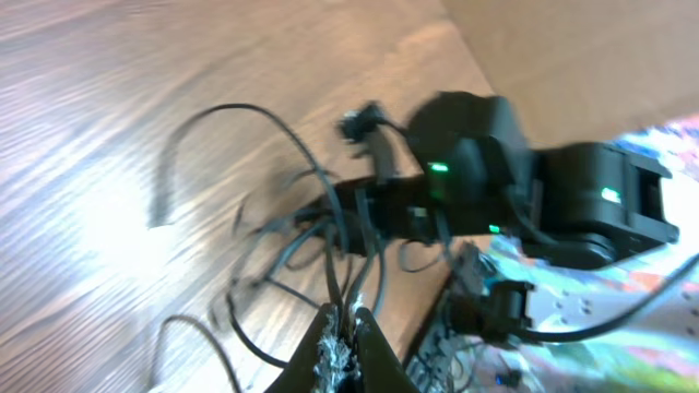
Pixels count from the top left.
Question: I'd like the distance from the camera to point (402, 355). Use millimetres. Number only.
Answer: 532

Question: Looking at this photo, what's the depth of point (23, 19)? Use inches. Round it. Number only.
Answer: 13

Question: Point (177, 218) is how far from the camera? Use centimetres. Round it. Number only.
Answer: 38

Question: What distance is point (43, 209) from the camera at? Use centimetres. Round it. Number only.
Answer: 32

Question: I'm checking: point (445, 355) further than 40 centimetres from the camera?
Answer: Yep.

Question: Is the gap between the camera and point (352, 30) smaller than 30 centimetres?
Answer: Nope.

